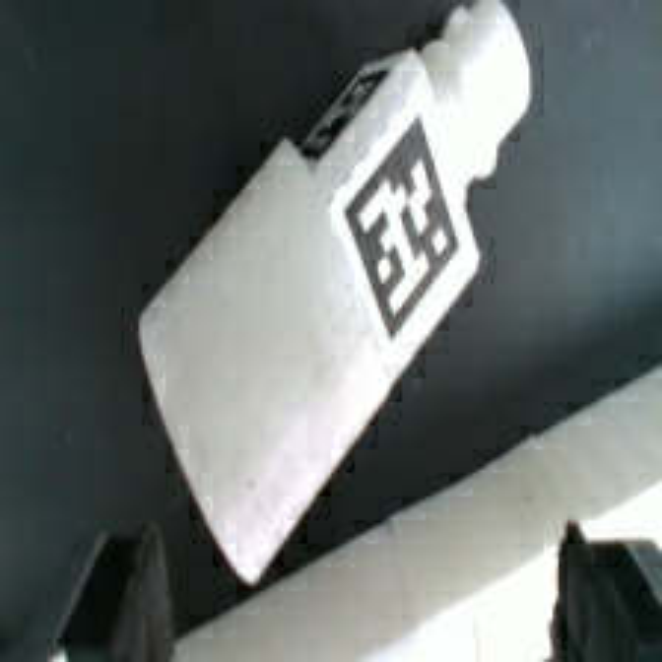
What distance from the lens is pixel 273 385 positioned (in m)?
0.094

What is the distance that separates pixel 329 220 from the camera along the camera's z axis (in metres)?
0.096

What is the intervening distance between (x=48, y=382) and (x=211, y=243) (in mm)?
62

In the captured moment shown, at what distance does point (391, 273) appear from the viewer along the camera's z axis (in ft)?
0.330

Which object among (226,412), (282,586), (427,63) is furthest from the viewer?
(282,586)

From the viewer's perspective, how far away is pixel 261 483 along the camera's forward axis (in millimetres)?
94

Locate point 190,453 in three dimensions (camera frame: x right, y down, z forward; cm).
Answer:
(-2.8, 1.4, 9.0)

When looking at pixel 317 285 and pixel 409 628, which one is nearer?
pixel 317 285

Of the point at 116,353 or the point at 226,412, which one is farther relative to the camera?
the point at 116,353

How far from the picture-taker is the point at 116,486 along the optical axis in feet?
0.452

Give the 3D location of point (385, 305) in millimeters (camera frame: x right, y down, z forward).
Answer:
(11, -2, 101)

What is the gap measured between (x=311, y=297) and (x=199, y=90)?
0.051 metres

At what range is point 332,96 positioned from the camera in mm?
127

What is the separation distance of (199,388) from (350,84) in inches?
2.46

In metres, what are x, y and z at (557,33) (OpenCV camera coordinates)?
(0.063, -0.047, 0.134)

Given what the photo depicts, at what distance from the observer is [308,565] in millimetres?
153

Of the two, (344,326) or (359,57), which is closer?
(344,326)

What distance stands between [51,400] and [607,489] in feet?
0.525

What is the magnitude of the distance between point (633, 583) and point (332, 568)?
0.094m

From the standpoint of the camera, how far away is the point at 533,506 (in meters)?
0.141

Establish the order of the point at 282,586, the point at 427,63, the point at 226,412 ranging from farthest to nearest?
1. the point at 282,586
2. the point at 427,63
3. the point at 226,412

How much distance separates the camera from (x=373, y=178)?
98mm

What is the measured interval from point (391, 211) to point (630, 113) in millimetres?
92
